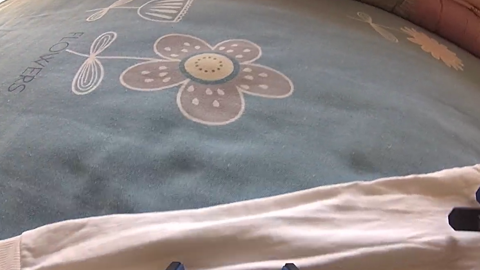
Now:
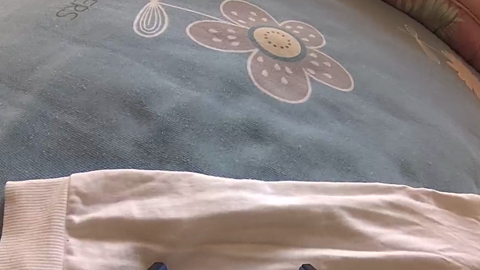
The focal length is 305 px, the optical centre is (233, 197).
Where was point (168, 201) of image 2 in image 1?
[97, 241]
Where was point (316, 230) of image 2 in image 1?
[248, 247]
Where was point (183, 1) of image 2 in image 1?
[119, 49]
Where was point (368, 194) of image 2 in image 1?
[309, 198]
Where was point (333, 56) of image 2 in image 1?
[271, 64]
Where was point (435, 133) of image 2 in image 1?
[395, 115]
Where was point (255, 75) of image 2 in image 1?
[184, 106]
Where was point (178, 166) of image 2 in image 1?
[110, 210]
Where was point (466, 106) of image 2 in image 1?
[434, 78]
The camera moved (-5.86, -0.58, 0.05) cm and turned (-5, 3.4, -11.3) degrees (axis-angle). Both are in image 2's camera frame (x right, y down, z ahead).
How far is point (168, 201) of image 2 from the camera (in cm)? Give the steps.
Match in image 1: (97, 241)
Lens distortion: too large to triangulate
Depth by eye ≈ 17.0 cm
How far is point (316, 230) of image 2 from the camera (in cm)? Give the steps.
Match in image 1: (248, 247)
Lens distortion: small
Corrected for the turn = (248, 247) rotated by (5, -3.4, 11.3) degrees = (223, 220)
Parallax in x = 223 − 316 = -93 px
Pixels from centre = 223 − 233 = -10 px
Depth = (focal length × move right − pixels from centre × move ahead) / parallax = (305 × (-5.86) − (-10) × 0.05) / (-93) = (-1787.3 − (-0.5)) / (-93) = -1786.8 / (-93) = 19.2 cm
